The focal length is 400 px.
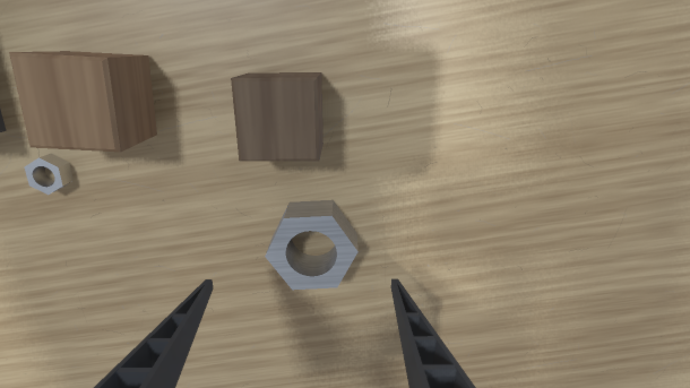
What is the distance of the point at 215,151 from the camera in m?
0.193

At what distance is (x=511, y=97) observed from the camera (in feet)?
0.606

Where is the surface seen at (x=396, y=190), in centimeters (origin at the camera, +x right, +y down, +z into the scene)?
(2.6, -0.2, 20.1)

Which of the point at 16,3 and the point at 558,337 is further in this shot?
the point at 558,337

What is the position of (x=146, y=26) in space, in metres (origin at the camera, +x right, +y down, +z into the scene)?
(-0.087, -0.073, 0.174)

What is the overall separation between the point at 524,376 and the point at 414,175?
0.146 meters

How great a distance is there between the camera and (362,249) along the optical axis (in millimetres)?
212

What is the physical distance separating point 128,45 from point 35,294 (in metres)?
0.150

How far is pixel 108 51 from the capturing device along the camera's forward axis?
0.178m

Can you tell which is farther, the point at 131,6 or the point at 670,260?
the point at 670,260

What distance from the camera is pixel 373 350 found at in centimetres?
23.5

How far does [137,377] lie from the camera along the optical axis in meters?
0.110

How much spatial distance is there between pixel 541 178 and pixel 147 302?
0.220 m

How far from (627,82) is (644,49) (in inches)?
0.57

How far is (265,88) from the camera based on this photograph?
0.151m

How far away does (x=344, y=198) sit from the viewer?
0.663ft
